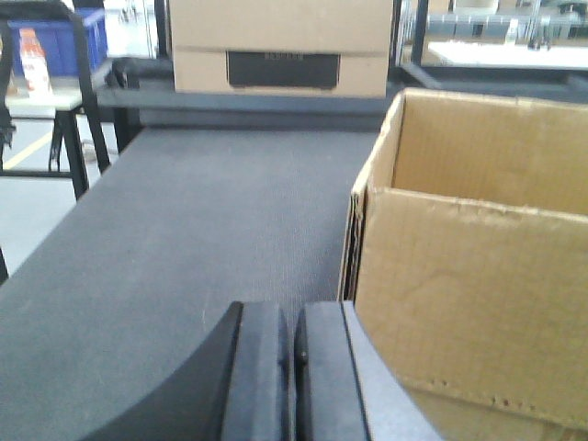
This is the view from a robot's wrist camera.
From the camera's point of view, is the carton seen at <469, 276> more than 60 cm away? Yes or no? No
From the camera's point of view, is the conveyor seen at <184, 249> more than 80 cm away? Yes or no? No
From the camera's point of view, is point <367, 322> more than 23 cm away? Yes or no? Yes
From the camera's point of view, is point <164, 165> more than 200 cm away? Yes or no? No
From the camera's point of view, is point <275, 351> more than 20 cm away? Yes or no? No
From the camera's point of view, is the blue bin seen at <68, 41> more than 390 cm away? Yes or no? No
